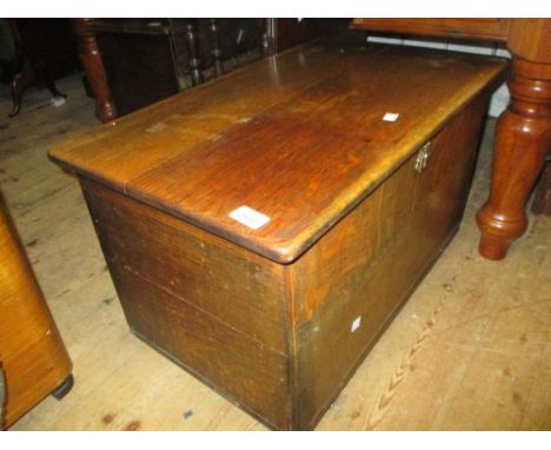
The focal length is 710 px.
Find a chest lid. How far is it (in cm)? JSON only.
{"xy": [280, 138], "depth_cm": 138.2}
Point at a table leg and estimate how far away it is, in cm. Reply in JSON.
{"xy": [94, 70], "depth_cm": 262.3}
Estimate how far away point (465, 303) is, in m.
1.820
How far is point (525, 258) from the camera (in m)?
1.967
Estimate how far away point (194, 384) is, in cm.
161.7
